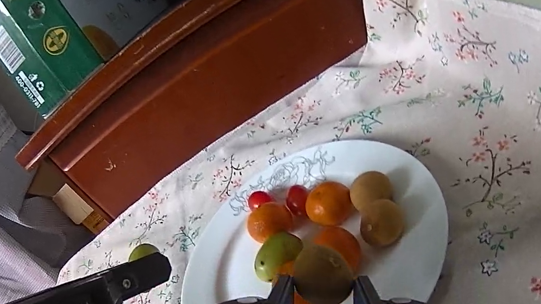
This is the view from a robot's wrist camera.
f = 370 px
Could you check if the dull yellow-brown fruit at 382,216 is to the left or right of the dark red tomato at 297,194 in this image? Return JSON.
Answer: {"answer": "right"}
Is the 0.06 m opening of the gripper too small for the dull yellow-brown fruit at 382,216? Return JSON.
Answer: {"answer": false}
